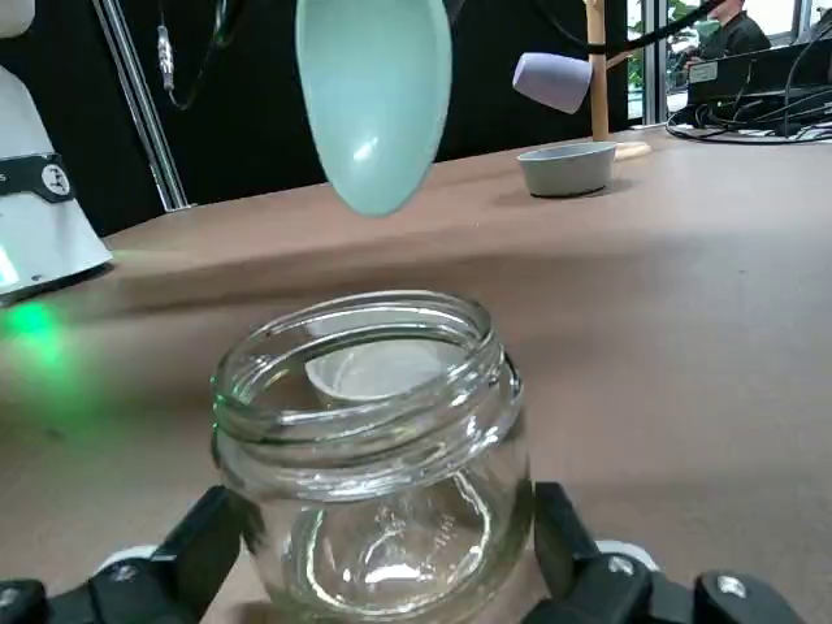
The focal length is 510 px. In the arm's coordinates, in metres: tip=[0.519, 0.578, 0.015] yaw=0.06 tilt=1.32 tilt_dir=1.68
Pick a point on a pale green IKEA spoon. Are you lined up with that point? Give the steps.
Pale green IKEA spoon: pixel (373, 57)
Where the gripper would land if lowered vertically: (399, 531)
Error right in the image ≈ 0.003 m
Error up in the image ≈ 0.234 m
Image right, in the arm's axes = (cos(yaw), sin(yaw)) = (cos(0.06), sin(0.06)) = (0.998, 0.060)
Image up, in the arm's axes = (-sin(yaw), cos(yaw)) = (-0.060, 0.998)
Move = error right × image right + error up × image up = 0.003 × (0.998, 0.060) + 0.234 × (-0.060, 0.998) = (-0.011, 0.234) m
Target = tip + move = (0.519, 0.578) + (-0.011, 0.234) = (0.508, 0.812) m
Length of the move = √((-0.011)² + 0.234²) = 0.234 m
Lined up (within 0.02 m)? 0.234 ≥ 0.02, so no
